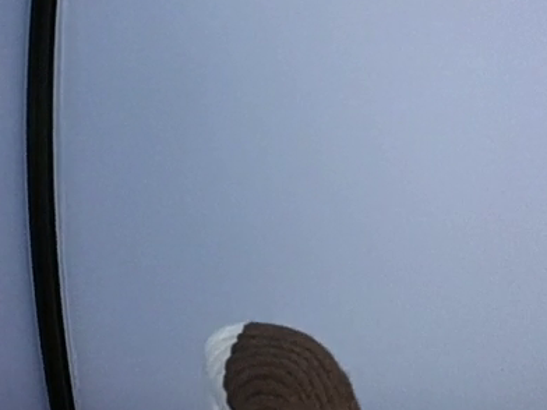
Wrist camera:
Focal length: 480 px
real distance the point at 480,17 to the point at 190,17 (inches)	16
straight-line distance the point at 279,320 to the point at 233,241 (inches)	5
real distance the point at 489,272 to the point at 247,211 (inches)	14
